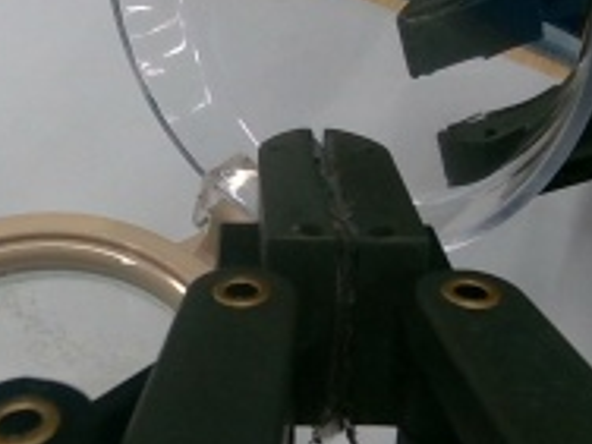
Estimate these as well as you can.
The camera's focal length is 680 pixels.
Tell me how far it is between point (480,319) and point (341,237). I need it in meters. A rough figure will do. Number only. 0.02
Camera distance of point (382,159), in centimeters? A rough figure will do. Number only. 11
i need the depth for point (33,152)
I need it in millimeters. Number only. 254
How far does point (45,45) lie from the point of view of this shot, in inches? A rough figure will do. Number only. 11
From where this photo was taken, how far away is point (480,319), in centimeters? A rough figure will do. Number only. 7
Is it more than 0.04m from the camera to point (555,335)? yep
